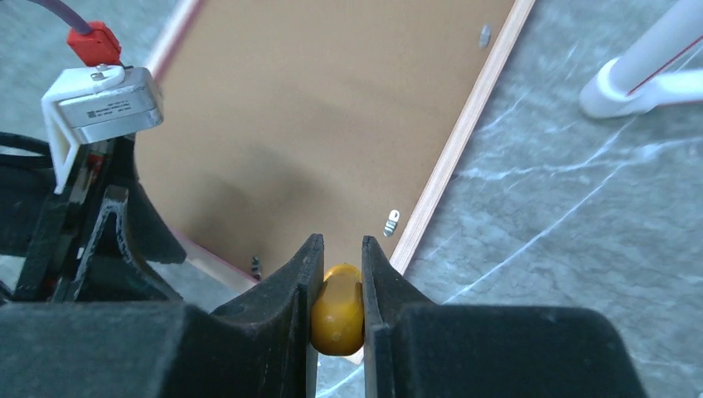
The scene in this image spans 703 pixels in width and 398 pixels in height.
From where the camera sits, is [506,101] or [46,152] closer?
[46,152]

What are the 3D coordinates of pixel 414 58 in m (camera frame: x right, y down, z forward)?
(0.053, -0.131, 0.338)

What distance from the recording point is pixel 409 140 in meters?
0.323

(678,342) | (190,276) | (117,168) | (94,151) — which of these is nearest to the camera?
(94,151)

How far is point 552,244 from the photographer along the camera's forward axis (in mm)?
295

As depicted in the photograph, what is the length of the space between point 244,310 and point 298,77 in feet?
1.040

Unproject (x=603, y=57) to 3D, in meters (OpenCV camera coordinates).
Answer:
(0.216, -0.123, 0.312)

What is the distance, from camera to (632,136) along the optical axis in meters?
0.298

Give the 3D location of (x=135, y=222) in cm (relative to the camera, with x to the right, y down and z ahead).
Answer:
(-17.5, 2.0, 28.1)

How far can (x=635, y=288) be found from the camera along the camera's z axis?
0.279 meters

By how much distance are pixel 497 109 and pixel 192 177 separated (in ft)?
0.980

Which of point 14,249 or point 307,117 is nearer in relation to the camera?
point 14,249

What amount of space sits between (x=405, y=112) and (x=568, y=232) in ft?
0.562

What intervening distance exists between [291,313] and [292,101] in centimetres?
30.9

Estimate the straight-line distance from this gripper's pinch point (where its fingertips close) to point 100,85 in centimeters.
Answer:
14.9

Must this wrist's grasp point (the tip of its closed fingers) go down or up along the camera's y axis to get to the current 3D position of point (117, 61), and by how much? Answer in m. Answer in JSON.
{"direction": "up", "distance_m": 0.097}

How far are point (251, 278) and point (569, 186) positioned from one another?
11.35 inches

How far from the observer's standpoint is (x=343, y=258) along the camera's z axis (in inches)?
12.43

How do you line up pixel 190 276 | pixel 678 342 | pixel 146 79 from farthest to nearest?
pixel 190 276, pixel 678 342, pixel 146 79

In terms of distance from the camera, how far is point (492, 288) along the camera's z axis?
11.74 inches

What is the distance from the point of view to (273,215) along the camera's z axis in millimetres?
335

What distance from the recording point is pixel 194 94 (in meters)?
0.376

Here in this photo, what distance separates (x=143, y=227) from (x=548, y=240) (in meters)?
0.329

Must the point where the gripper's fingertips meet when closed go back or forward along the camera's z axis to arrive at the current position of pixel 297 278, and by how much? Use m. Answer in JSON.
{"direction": "back", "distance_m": 0.054}

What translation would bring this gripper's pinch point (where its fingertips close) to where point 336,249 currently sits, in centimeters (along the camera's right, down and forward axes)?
(-1.4, 2.7, 16.9)

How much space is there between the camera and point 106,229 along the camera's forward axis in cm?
19.8

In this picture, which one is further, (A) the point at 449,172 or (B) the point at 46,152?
(A) the point at 449,172
